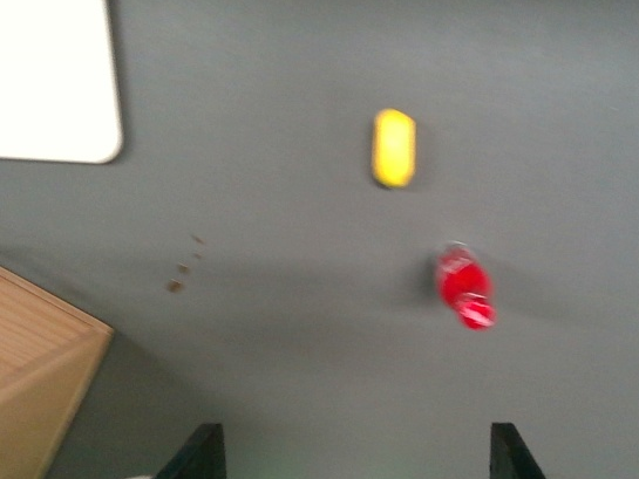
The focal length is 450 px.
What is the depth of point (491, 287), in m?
0.569
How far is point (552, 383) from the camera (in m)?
0.604
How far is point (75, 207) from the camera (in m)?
0.555
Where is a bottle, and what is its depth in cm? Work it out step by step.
Pixel: (464, 285)
Endpoints: (445, 304), (487, 273)
Size in the image = √((487 − 445)² + (304 − 273)²) = 52 px
Real size ≈ 5.2 cm
Depth = focal length × real size ÷ size in the image = 450 × 5.2 ÷ 52 = 45.0 cm
